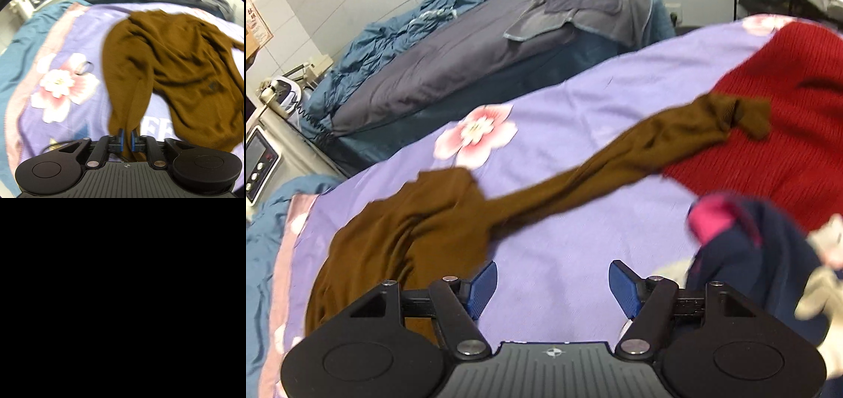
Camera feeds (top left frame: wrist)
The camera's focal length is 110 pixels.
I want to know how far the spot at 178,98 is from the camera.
~182 millimeters.
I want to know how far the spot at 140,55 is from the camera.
~223 millimeters.
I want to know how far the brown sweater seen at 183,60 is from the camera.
~213 millimeters.
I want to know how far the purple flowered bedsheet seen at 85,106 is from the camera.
~191 millimeters.
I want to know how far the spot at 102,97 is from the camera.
~197 millimeters.
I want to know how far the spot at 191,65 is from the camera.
~209 millimeters.
